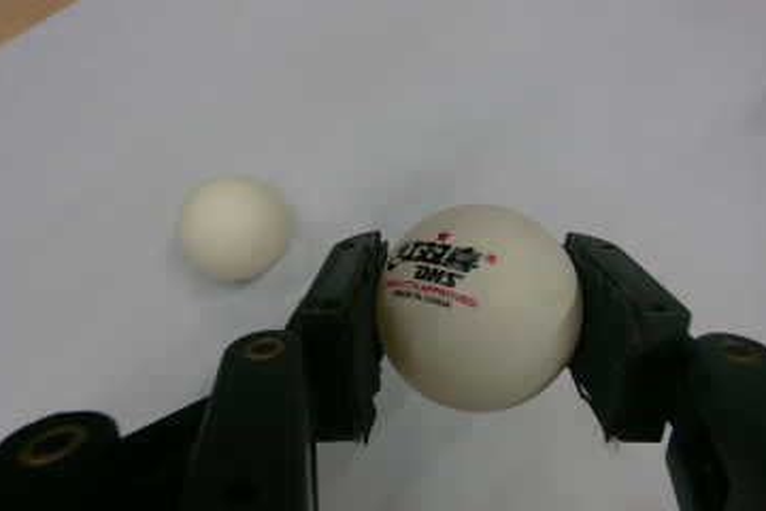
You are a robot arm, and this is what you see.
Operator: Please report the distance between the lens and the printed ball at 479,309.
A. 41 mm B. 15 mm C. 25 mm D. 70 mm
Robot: D.
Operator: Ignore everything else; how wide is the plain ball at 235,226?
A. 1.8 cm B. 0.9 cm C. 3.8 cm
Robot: C.
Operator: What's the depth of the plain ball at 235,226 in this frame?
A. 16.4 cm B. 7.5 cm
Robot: A.
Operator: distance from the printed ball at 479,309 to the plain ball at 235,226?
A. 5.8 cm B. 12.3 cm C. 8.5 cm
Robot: B.
